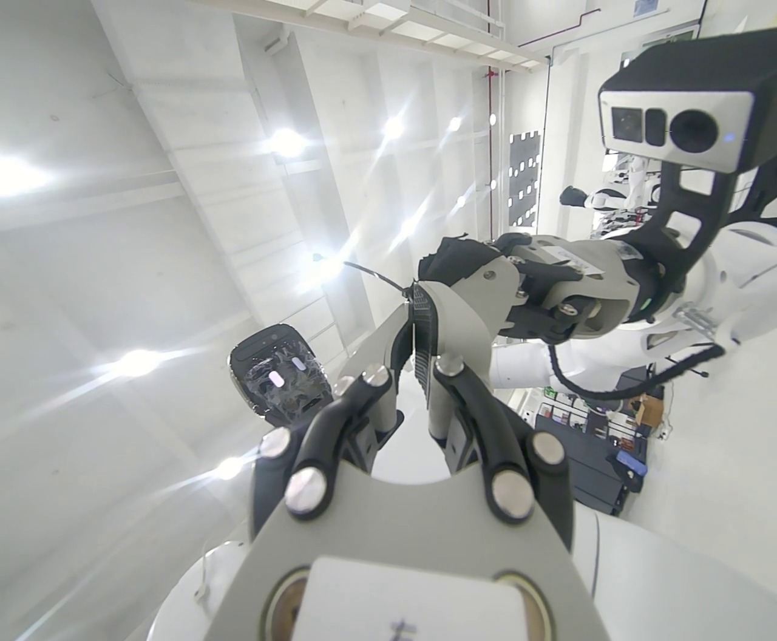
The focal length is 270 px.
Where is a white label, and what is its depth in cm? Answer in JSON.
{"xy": [352, 600], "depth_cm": 4.5}
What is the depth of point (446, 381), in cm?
8.8
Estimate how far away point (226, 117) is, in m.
3.764
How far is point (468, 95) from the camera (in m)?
6.582
